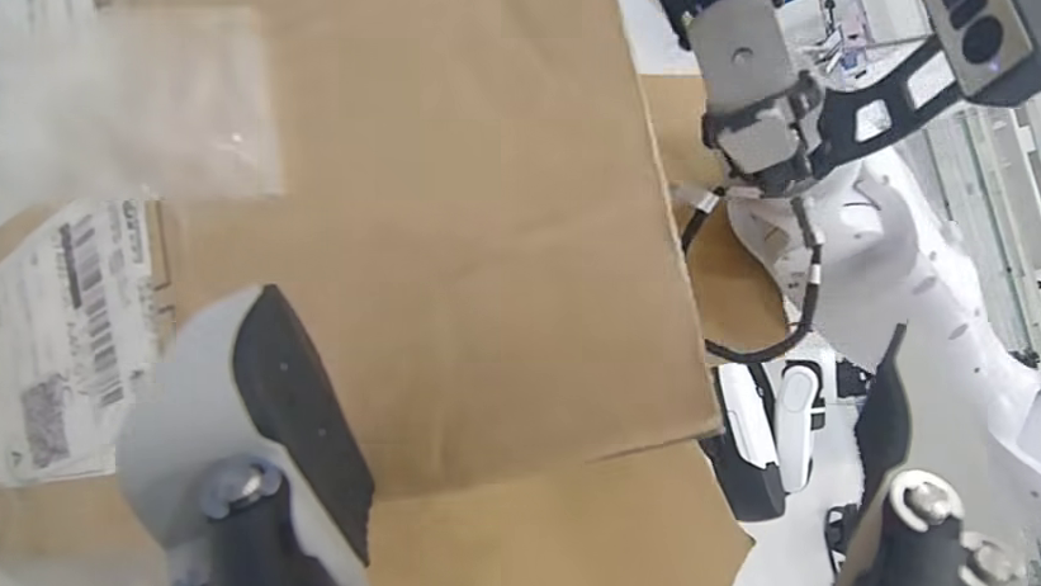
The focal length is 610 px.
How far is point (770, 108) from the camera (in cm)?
24.2
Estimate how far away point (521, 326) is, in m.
0.13
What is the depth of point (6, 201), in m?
0.20
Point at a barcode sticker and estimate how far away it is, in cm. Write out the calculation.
Pixel: (60, 322)
Endpoints: (51, 219), (77, 478)
Size in pixels = √((77 - 51)² + (478 - 219)²) = 260 px
Real size ≈ 8.0 cm
Depth = focal length · real size / size in pixels = 610 · 8.0 / 260 = 18.8 cm
